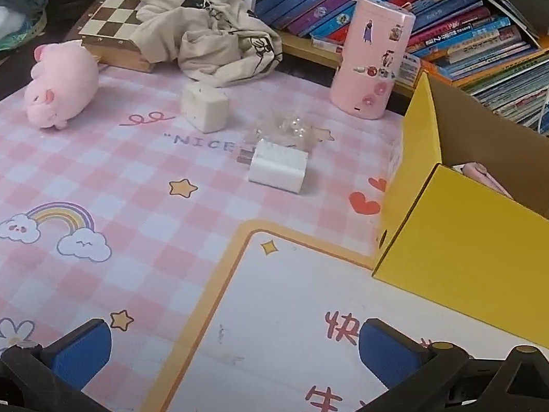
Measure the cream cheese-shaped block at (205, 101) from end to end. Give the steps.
Real size ≈ 5.1 cm
Edge pixels: (198, 130), (209, 85)
Size in the image = sqrt((209 - 198)^2 + (130 - 85)^2) = 46 px
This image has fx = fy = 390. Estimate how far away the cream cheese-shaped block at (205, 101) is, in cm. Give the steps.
Depth = focal length * real size / size in the image = 390 * 5.1 / 46 = 43.2 cm
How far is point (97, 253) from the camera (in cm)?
28.2
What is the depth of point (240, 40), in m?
0.525
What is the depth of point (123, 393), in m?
0.212
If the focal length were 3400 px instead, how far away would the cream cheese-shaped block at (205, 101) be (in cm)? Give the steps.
Depth = focal length * real size / size in the image = 3400 * 5.1 / 46 = 377.0 cm
